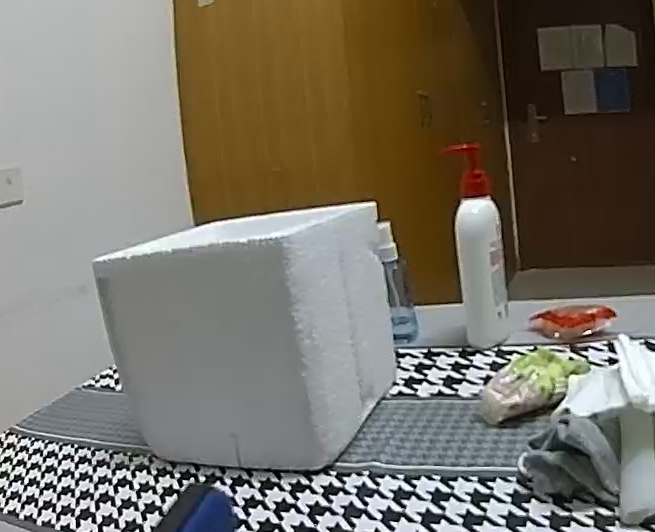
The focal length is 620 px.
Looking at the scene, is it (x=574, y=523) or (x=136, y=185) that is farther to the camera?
(x=136, y=185)

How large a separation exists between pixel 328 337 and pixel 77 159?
1351mm

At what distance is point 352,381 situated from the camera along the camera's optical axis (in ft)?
1.49

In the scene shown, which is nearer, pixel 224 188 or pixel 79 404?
pixel 79 404

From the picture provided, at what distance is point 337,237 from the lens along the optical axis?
451mm

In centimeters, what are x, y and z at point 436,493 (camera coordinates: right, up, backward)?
(6.3, -13.9, -35.4)

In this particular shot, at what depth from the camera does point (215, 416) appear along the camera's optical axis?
42.9 centimetres

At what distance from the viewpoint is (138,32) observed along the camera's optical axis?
1.73m

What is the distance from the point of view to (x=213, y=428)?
1.419 feet

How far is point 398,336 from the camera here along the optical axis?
661mm

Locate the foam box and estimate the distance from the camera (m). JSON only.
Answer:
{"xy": [247, 333], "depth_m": 0.403}

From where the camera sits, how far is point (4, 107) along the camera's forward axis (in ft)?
4.30

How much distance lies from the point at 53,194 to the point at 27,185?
8.9cm

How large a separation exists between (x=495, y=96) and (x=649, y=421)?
3.71 meters

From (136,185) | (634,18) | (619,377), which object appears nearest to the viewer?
(619,377)

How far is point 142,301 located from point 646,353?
35.7cm

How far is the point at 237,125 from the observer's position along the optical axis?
6.084 ft

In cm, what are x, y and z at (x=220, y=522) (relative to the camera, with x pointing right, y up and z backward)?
(-2.2, -4.7, -10.8)
